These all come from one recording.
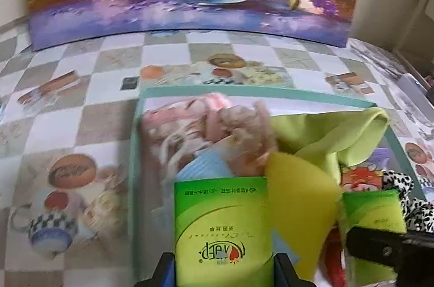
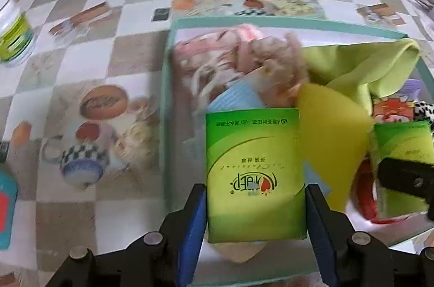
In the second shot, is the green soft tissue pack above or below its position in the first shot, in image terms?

Above

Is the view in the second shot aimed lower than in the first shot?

Yes

